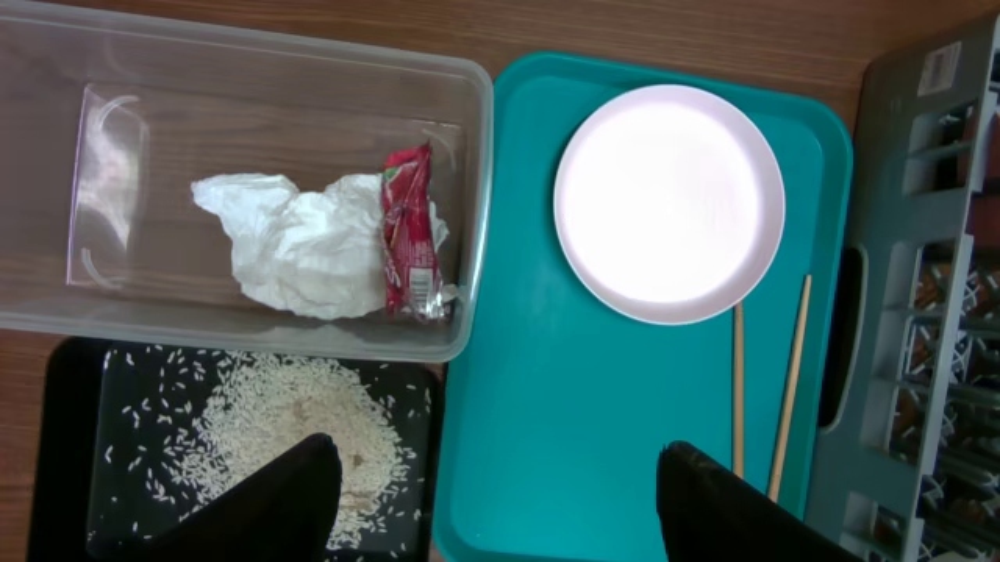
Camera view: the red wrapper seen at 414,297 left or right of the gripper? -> That's left.
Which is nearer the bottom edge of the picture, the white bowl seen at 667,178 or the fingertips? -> The fingertips are nearer the bottom of the picture than the white bowl seen at 667,178.
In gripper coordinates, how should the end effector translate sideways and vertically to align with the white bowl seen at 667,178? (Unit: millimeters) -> The in-plane displacement from the gripper axis to the white bowl seen at 667,178 amounts to 135 millimeters to the right and 35 millimeters down.
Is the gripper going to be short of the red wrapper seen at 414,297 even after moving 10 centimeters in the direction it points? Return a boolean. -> true
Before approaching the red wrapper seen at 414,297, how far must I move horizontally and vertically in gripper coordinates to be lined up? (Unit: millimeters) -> You'd move 61 millimeters to the left and 97 millimeters down.
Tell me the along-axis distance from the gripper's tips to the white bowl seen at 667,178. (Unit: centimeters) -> Estimated 33.8 centimeters.
